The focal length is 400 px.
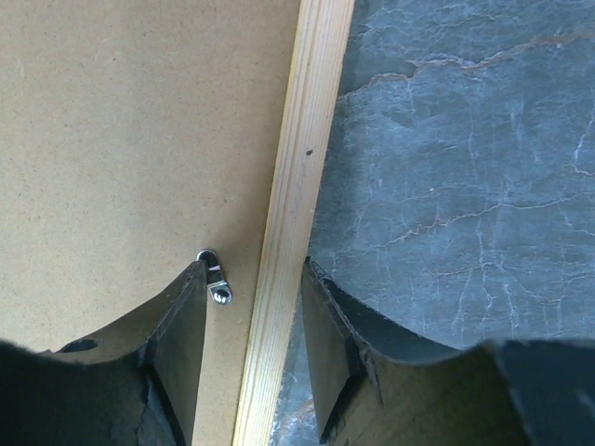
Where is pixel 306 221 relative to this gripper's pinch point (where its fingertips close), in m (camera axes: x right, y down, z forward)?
(0.019, -0.018, -0.007)

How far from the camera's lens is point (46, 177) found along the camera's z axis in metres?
0.144

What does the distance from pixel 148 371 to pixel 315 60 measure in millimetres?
102

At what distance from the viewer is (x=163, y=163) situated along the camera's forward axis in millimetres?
145

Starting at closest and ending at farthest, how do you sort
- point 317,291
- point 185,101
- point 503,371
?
point 503,371, point 317,291, point 185,101

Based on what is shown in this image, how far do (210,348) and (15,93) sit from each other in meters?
0.125

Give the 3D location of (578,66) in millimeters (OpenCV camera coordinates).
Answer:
(96, -54, 147)

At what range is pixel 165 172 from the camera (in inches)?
5.74

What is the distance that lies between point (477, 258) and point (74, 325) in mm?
172

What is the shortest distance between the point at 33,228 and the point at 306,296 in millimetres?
113

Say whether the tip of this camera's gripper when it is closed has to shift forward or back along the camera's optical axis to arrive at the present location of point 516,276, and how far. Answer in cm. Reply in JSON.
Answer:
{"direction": "forward", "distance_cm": 2.2}

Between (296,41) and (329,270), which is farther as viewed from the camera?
(329,270)

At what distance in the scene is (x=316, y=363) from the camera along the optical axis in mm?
107

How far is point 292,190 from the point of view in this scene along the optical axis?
0.450 ft

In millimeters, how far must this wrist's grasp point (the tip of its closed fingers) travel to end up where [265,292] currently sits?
10

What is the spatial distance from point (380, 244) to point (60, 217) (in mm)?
127

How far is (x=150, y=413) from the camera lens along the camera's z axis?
0.208 feet

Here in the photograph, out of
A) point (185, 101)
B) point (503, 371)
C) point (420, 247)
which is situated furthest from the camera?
point (420, 247)

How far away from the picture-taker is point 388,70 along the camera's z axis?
143 millimetres

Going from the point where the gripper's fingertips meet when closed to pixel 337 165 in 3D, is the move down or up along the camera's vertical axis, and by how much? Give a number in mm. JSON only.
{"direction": "up", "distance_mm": 39}

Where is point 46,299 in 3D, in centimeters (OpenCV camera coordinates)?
(-10.7, 3.3, 16.2)

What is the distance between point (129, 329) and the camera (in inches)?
3.19

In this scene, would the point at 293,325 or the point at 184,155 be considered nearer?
the point at 184,155

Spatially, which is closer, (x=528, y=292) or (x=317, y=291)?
(x=317, y=291)

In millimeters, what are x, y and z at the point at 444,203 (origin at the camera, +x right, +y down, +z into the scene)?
(56, -8, 159)

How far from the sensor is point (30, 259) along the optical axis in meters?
0.156

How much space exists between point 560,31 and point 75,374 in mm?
171
